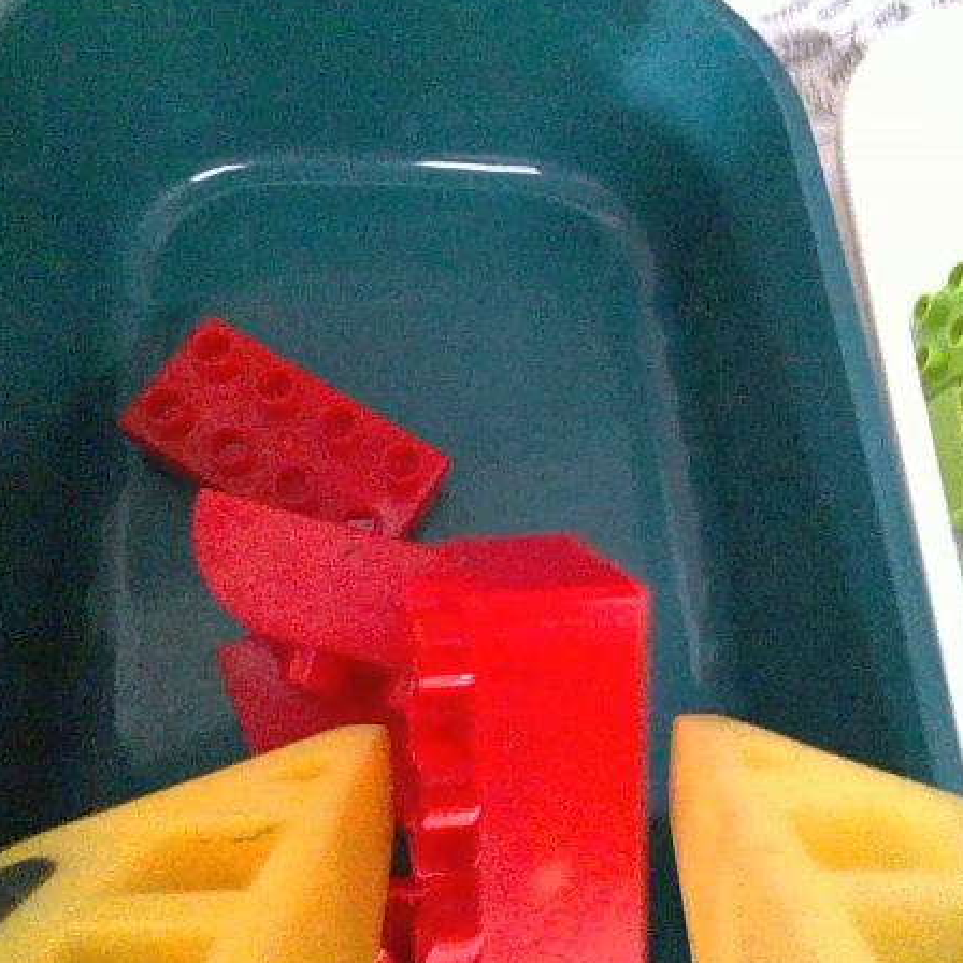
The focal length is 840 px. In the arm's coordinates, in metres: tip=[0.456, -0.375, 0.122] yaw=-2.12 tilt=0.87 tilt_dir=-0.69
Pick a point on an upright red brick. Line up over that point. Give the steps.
Upright red brick: pixel (532, 671)
Spot straight below the gripper: (532, 763)
Error right in the picture: about -0.002 m
Error up in the picture: about 0.008 m
Picture right, in the arm's axes = (cos(yaw), sin(yaw)) = (cos(-2.12), sin(-2.12)) = (-0.522, -0.853)
Picture up, in the arm's axes = (-sin(yaw), cos(yaw)) = (0.853, -0.522)
Move = error right * picture right + error up * picture up = -0.002 * (-0.522, -0.853) + 0.008 * (0.853, -0.522) = (0.008, -0.002) m
Goal = tip + move = (0.456, -0.375) + (0.008, -0.002) = (0.464, -0.377) m
Distance to move = sqrt(0.008^2 + (-0.002)^2) = 0.008 m
Lined up before moving (within 0.02 m)? 0.008 < 0.02, so yes
